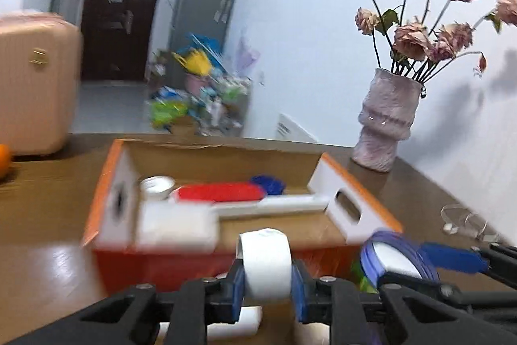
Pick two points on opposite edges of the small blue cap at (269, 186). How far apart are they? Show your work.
Real span ≈ 5.5 cm
Endpoints: (252, 177), (283, 193)
Span in the image = √((283 − 252)² + (193 − 177)²) = 35 px
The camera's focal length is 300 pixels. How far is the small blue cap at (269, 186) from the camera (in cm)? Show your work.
Distance = focal length × real span ÷ span in the image = 300 × 5.5 ÷ 35 = 47.1 cm
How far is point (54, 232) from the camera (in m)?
0.286
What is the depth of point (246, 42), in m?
2.163
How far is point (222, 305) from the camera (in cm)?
9.5
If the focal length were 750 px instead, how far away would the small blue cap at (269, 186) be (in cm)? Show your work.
Distance = focal length × real span ÷ span in the image = 750 × 5.5 ÷ 35 = 117.9 cm
